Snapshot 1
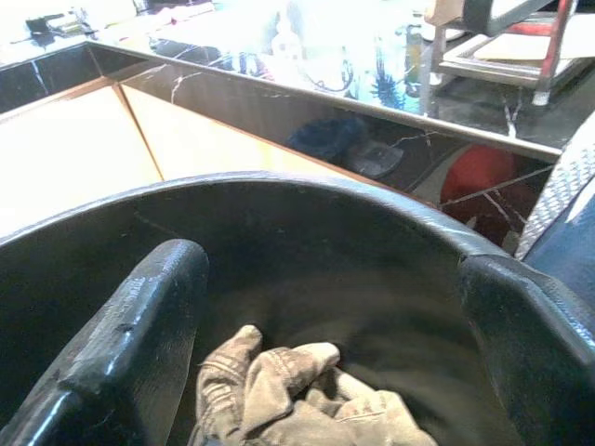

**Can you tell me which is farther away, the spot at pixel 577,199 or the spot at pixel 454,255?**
Of the two, the spot at pixel 577,199 and the spot at pixel 454,255, the farther is the spot at pixel 577,199.

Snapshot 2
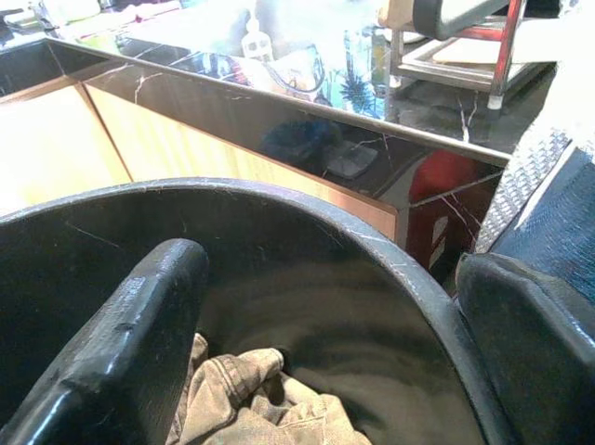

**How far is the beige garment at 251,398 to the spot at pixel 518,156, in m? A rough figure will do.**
The real-world distance between the beige garment at 251,398 and the spot at pixel 518,156 is approximately 0.23 m.

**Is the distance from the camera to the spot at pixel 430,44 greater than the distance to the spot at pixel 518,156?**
Yes.

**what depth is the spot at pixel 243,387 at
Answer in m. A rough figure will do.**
Judging by eye, the spot at pixel 243,387 is 0.22 m from the camera.

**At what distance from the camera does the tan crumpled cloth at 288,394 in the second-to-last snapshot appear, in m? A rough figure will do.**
The tan crumpled cloth at 288,394 in the second-to-last snapshot lies at roughly 0.22 m from the camera.

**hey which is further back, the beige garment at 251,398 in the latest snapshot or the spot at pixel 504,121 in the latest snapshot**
Looking at the beige garment at 251,398 in the latest snapshot and the spot at pixel 504,121 in the latest snapshot, the one further back is the spot at pixel 504,121 in the latest snapshot.

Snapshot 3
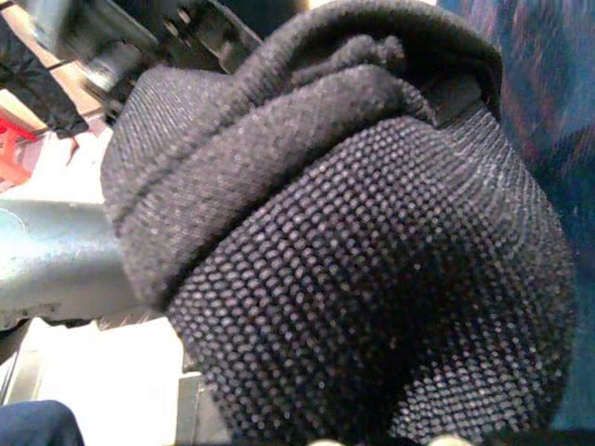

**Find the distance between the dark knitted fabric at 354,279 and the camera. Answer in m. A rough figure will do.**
The dark knitted fabric at 354,279 is at a depth of 0.08 m.

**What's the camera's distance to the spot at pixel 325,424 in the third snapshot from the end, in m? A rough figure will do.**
The scene depth at the spot at pixel 325,424 in the third snapshot from the end is 0.21 m.

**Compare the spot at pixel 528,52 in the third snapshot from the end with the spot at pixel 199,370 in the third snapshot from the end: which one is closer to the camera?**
When the spot at pixel 528,52 in the third snapshot from the end and the spot at pixel 199,370 in the third snapshot from the end are compared by distance to the camera, the closer is the spot at pixel 199,370 in the third snapshot from the end.

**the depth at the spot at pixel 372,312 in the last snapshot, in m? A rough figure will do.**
The spot at pixel 372,312 in the last snapshot has a depth from the camera of 0.08 m.

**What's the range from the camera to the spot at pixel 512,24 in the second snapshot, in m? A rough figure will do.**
The spot at pixel 512,24 in the second snapshot appears at a camera distance of 0.28 m.

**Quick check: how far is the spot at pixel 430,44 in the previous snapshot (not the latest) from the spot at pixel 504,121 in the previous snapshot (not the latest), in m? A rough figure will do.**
Measured point to point, the spot at pixel 430,44 in the previous snapshot (not the latest) and the spot at pixel 504,121 in the previous snapshot (not the latest) are 0.13 m apart.

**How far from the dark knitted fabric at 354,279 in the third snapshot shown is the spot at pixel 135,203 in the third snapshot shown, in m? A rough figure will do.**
The vector from the spot at pixel 135,203 in the third snapshot shown to the dark knitted fabric at 354,279 in the third snapshot shown has a length of 0.05 m.

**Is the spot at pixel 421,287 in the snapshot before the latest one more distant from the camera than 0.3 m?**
No.

